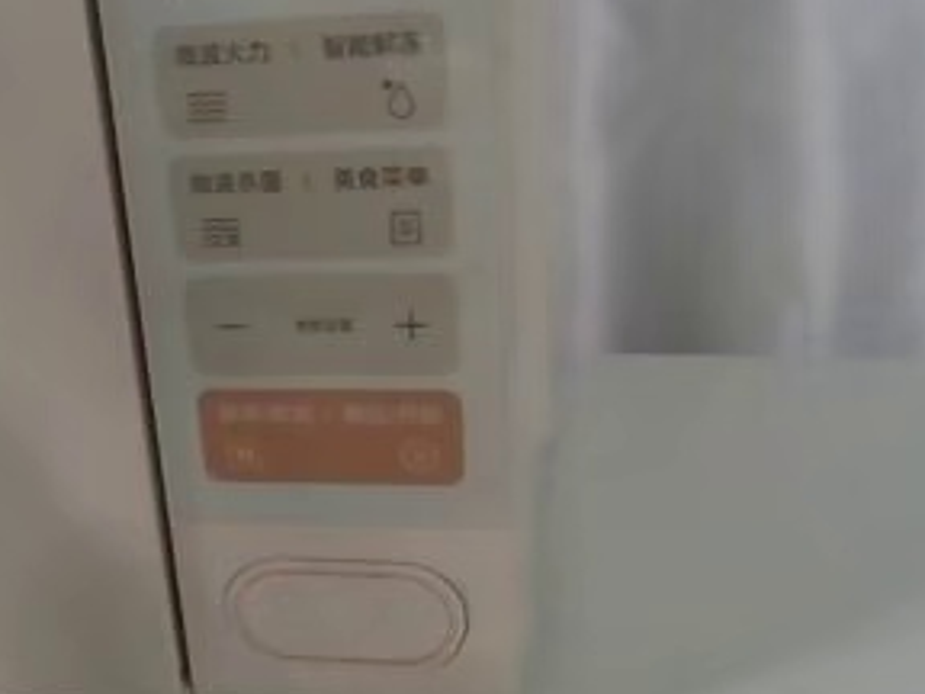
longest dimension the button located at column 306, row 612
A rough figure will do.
2 in
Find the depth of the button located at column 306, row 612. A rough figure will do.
12 in
